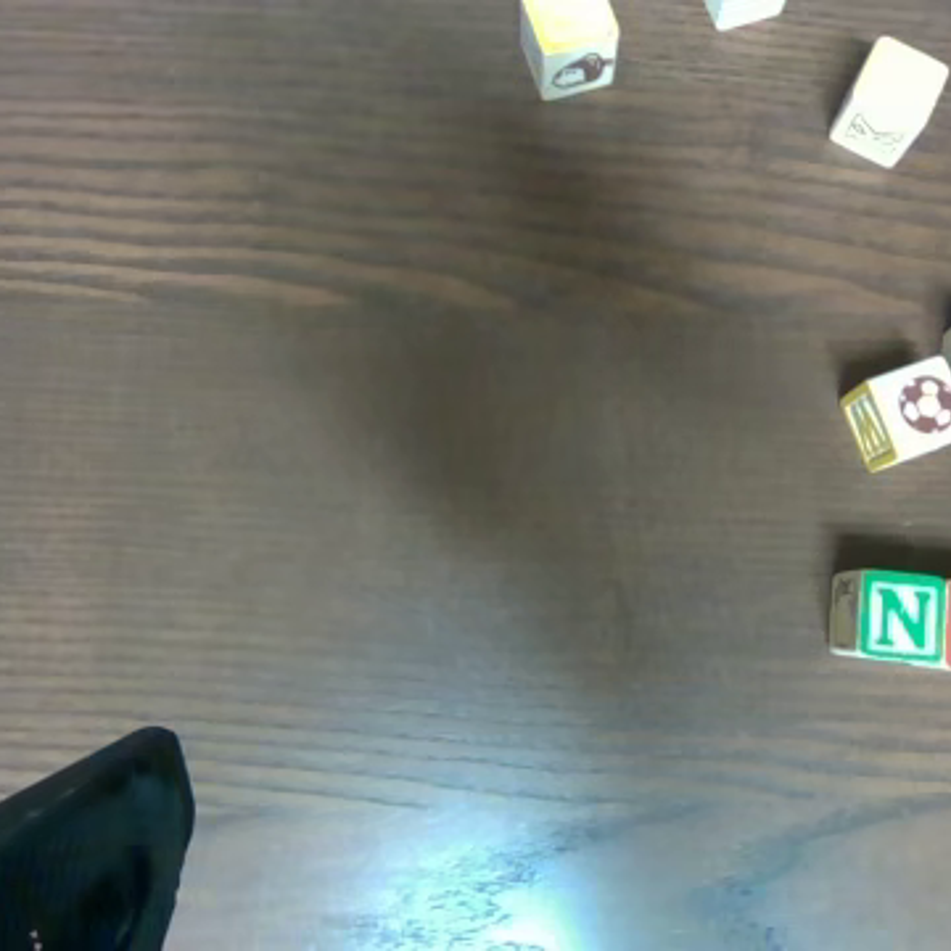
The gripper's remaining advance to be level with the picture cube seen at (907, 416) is 207 millimeters.
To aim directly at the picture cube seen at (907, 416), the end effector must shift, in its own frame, down.
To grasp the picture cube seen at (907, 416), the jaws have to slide right.
